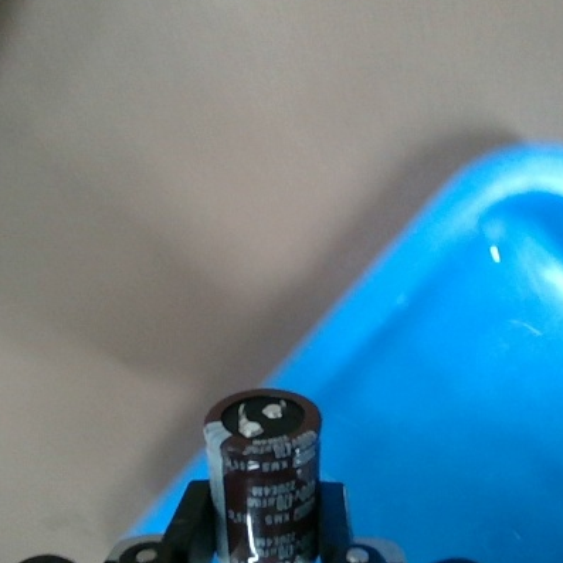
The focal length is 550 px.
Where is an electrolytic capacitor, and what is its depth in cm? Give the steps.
Position in the image: (264, 485)
Edge pixels: (212, 488), (317, 491)
Apparent size = sqrt((317 - 212)**2 + (491 - 488)**2) = 105 px
Real size ~ 2.7 cm
Distance from the camera = focal length * real size / apparent size = 550 * 2.7 / 105 = 14.1 cm
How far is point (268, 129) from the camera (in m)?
0.203
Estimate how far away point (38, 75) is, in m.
0.200
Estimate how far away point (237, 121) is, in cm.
20.2
